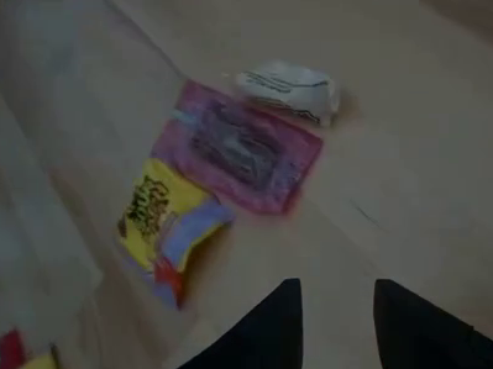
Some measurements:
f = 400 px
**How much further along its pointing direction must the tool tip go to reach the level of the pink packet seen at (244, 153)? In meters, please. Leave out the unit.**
0.136

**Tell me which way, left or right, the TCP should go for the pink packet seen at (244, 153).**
left

